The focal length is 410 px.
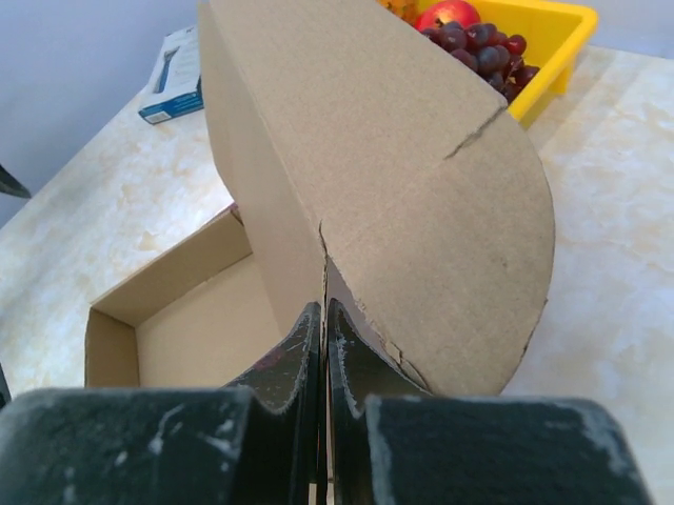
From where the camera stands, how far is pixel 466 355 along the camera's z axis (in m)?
0.122

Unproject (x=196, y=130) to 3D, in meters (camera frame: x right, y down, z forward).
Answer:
(-0.208, -0.185, 0.609)

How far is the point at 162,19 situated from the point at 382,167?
81.2 cm

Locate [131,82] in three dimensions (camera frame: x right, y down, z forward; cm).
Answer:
(-38.8, -32.7, 77.0)

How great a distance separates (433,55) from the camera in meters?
0.156

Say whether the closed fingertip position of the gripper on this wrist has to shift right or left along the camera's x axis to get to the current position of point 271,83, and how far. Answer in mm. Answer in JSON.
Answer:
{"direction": "left", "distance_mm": 23}

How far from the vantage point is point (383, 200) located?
0.439ft

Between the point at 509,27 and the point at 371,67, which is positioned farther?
the point at 509,27

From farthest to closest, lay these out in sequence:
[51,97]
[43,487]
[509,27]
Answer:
[51,97], [509,27], [43,487]

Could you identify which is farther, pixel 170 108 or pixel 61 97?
pixel 61 97

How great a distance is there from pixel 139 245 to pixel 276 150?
44.7 centimetres

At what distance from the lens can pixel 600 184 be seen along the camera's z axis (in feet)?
1.131

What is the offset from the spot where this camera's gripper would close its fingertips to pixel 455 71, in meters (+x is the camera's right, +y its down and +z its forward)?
(0.047, -0.088, 0.000)

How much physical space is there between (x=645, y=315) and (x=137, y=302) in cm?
46.1

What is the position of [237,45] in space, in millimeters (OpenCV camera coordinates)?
(-45, -95, 185)

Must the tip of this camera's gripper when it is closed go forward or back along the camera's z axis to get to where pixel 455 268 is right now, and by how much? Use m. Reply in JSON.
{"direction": "back", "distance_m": 0.023}

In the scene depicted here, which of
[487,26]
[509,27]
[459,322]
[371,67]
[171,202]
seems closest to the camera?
[459,322]

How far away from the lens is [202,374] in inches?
15.99

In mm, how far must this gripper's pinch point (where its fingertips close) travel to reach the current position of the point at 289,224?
41

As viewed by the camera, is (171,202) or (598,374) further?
(171,202)

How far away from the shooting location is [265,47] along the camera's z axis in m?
0.180

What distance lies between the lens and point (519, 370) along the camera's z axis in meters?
0.303

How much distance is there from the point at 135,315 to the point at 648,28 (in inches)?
23.02

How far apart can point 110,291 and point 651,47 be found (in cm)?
58.2

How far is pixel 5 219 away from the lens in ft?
2.411

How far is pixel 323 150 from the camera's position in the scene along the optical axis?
148mm

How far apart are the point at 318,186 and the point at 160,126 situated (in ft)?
1.991
